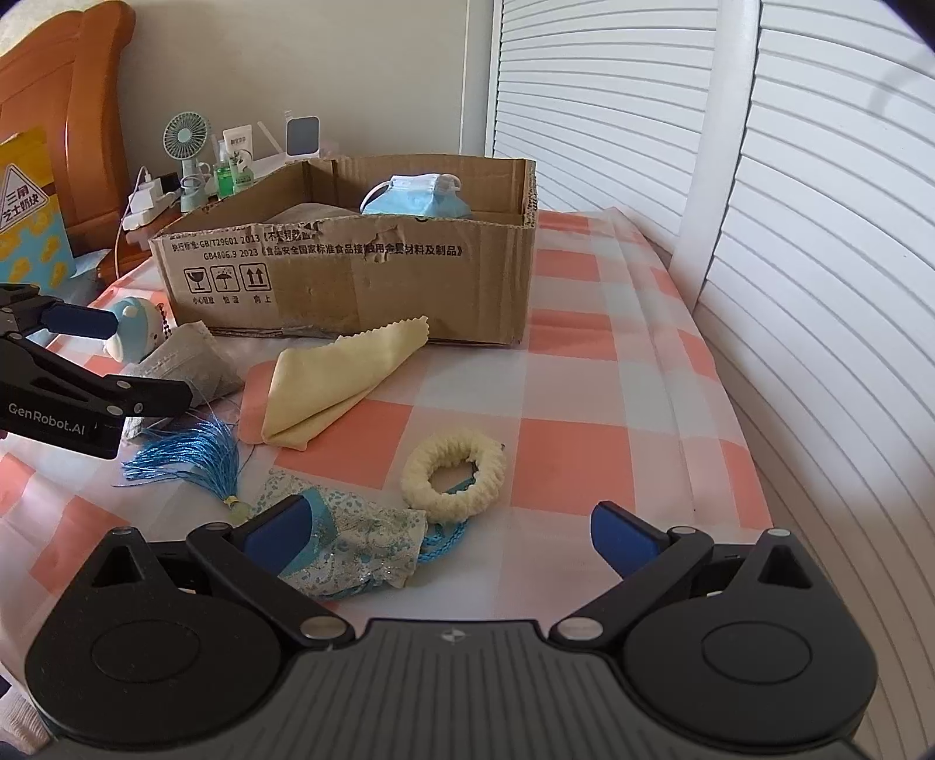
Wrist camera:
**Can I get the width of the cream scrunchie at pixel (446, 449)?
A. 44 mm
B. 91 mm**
A

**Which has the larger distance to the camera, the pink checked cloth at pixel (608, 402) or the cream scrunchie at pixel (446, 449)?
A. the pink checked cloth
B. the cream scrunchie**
A

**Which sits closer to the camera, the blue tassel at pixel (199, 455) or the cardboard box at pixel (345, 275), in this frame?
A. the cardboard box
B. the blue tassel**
B

